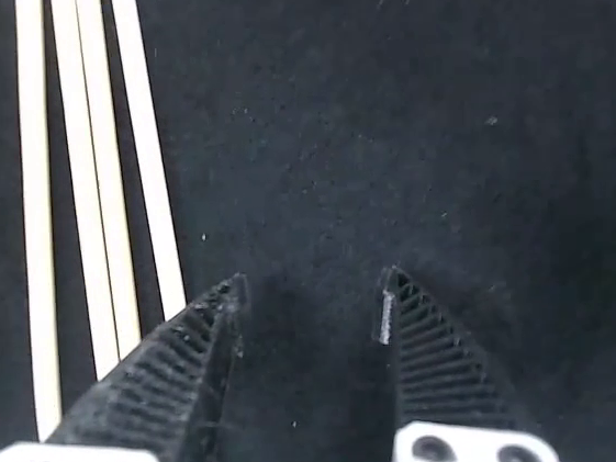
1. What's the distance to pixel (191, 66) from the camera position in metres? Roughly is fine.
about 0.13 meters
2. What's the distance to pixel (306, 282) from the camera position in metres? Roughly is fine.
about 0.14 meters
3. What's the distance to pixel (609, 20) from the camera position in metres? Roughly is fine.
about 0.14 meters
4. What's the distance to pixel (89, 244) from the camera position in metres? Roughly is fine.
about 0.13 meters
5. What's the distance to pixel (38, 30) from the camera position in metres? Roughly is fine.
about 0.13 meters
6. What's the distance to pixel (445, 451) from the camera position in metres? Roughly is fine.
about 0.08 meters
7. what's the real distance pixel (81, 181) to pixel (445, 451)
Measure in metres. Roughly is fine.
about 0.11 meters
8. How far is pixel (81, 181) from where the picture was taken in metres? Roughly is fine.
about 0.13 meters
